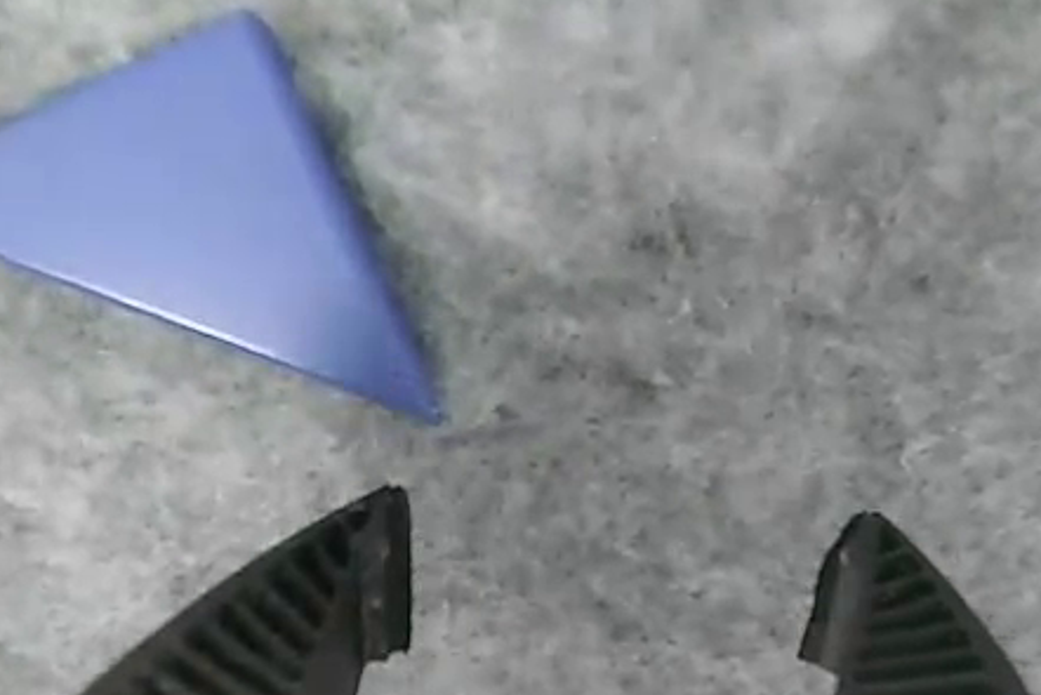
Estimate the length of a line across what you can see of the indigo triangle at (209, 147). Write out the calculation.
Real span ≈ 3.4 cm
Endpoints: (148, 314), (258, 18)
Apparent span = √((258 − 148)² + (314 − 18)²) = 316 px
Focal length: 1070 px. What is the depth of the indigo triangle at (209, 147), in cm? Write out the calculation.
Distance from the camera = focal length × real span / apparent span = 1070 × 3.4 / 316 = 11.5 cm
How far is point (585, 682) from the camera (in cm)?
13.6
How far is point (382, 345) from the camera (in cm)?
12.0
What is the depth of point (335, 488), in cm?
13.1
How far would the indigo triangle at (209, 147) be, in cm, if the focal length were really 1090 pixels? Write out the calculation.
Distance from the camera = focal length × real span / apparent span = 1090 × 3.4 / 316 = 11.7 cm
